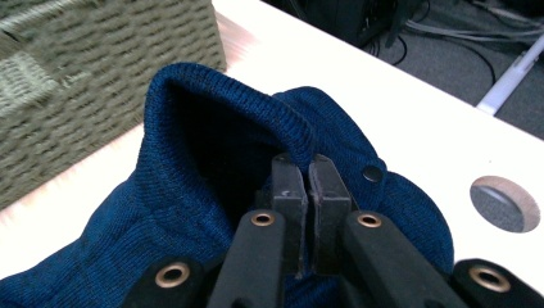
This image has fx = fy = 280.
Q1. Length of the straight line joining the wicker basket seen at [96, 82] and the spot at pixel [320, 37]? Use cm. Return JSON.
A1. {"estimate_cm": 25.2}

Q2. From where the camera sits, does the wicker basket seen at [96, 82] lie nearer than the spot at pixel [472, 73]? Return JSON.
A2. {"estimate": true}

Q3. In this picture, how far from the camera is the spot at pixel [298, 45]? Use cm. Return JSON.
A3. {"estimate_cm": 34.1}

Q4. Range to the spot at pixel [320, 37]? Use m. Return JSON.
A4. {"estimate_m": 0.347}

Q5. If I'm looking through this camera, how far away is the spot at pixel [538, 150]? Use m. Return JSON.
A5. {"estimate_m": 0.247}

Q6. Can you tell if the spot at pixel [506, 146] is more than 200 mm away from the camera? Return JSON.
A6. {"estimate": true}

